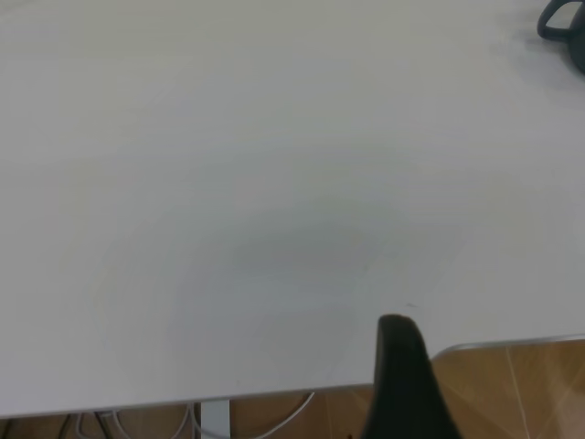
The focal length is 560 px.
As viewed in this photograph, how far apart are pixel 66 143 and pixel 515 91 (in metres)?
0.444

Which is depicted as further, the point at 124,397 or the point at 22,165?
the point at 22,165

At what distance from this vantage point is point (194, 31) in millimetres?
609

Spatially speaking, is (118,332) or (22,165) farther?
(22,165)

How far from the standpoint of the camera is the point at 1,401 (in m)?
0.447

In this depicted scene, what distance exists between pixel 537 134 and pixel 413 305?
0.212 m

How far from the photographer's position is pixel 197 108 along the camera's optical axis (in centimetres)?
56.5

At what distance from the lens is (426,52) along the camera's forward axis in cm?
58.4

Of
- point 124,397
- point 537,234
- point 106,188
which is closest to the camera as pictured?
point 124,397

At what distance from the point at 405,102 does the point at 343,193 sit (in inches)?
4.72

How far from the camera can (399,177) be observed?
522mm

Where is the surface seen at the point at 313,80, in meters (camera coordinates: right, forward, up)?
(0.016, 0.574, 0.149)

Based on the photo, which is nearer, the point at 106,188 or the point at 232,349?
the point at 232,349

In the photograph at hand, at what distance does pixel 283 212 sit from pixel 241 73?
0.169 meters

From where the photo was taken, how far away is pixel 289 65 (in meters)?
0.584

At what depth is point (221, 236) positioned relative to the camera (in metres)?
0.503

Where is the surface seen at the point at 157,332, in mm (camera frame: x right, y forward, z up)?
(-117, 467, -88)

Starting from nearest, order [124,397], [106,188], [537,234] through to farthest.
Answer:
[124,397], [537,234], [106,188]

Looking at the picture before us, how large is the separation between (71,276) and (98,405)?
4.56 inches

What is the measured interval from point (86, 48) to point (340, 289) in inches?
15.00

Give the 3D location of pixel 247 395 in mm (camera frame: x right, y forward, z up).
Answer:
(-41, 443, -134)

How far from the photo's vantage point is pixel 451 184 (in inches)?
20.36

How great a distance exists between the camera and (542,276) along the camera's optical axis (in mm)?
476
